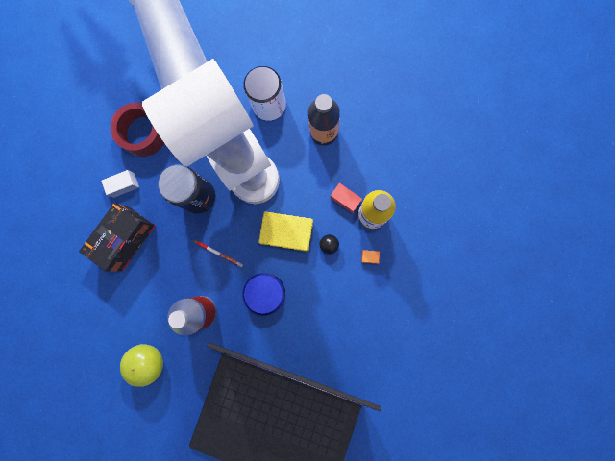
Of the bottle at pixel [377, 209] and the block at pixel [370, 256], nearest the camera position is the bottle.
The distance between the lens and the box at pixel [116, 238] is 86 centimeters.
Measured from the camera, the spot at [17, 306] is 94 centimeters away.
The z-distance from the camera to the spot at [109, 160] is 96 centimeters.
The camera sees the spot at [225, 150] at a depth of 53 centimeters.
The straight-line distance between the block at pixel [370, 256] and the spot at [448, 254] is 16 centimeters.
